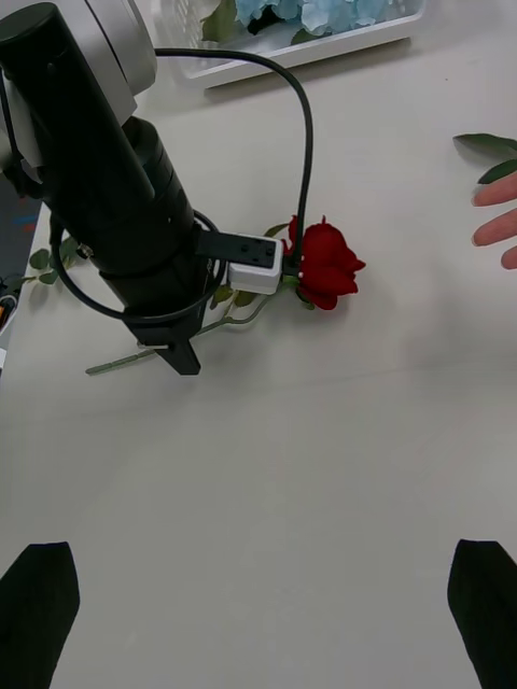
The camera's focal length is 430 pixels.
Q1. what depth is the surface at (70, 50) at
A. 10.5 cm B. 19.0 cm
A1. B.

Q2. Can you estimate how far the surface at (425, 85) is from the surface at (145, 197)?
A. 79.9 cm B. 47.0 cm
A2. B.

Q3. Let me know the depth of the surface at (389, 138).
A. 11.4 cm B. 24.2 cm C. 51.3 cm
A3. C.

